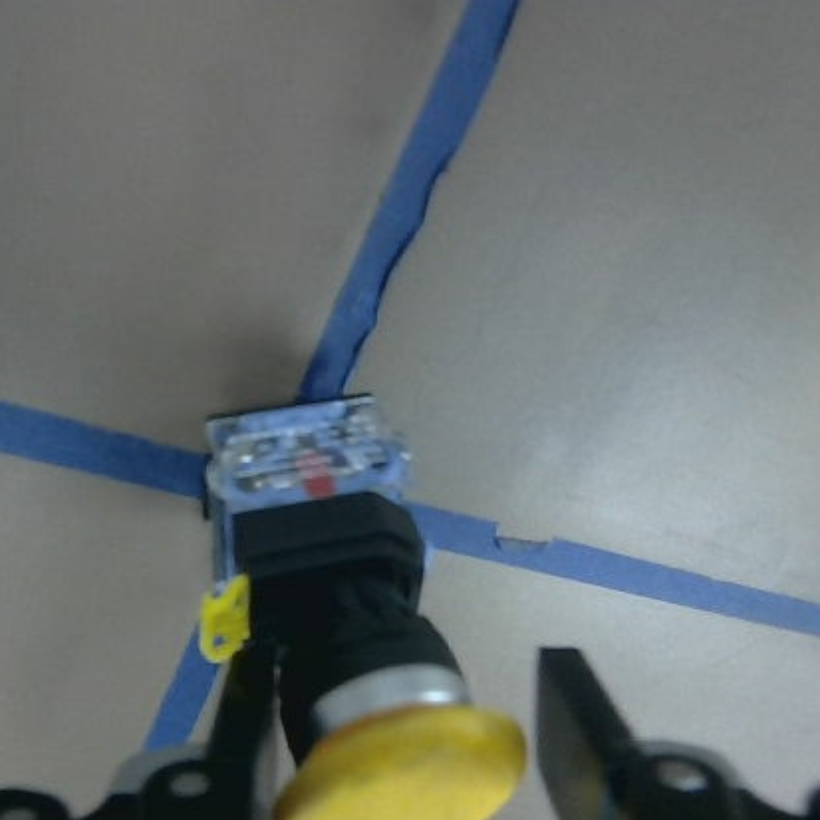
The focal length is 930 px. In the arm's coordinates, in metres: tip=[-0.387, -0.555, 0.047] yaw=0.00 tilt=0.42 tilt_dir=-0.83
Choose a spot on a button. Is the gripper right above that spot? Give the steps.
Button: pixel (328, 598)
Where the gripper would land: (410, 698)
Error right in the image ~ -0.013 m
Error up in the image ~ 0.021 m
Image right, in the arm's axes = (cos(yaw), sin(yaw)) = (cos(0.00), sin(0.00)) = (1.000, 0.000)
Image up, in the arm's axes = (-sin(yaw), cos(yaw)) = (0.000, 1.000)
Move = error right * image right + error up * image up = -0.013 * (1.000, 0.000) + 0.021 * (0.000, 1.000) = (-0.013, 0.021) m
Goal = tip + move = (-0.387, -0.555) + (-0.013, 0.021) = (-0.400, -0.534) m
Distance to move = sqrt((-0.013)**2 + 0.021**2) = 0.025 m
Lined up (within 0.02 m)? 0.025 >= 0.02, so no
